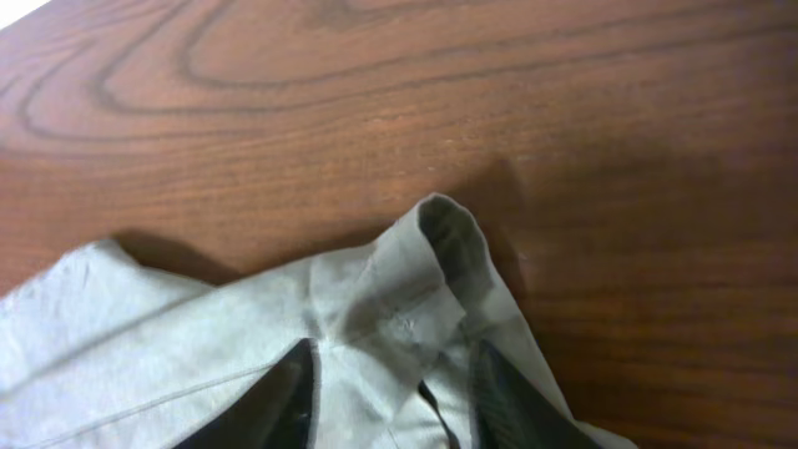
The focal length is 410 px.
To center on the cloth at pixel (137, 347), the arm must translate left.
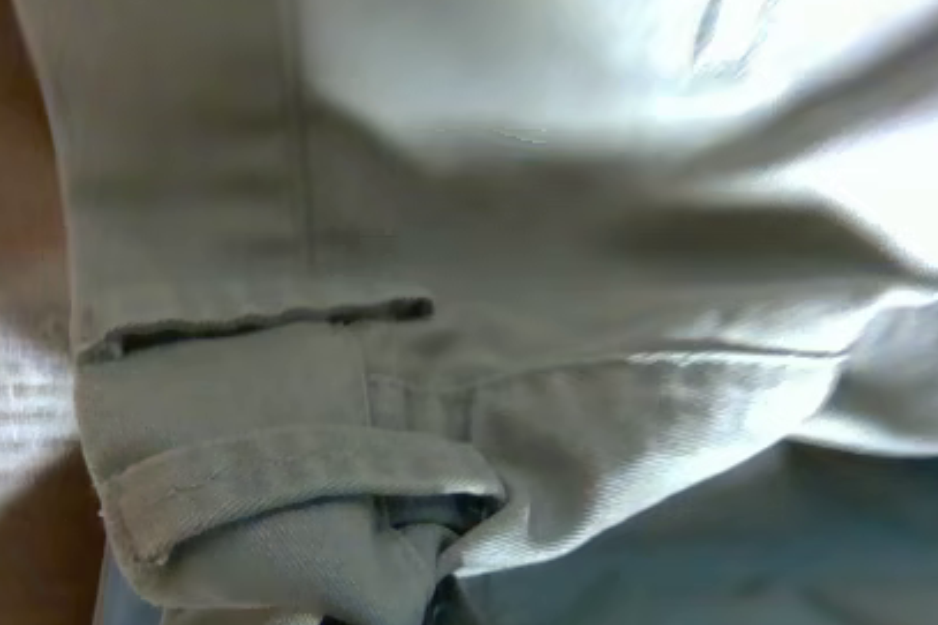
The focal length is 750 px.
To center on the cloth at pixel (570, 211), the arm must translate right.
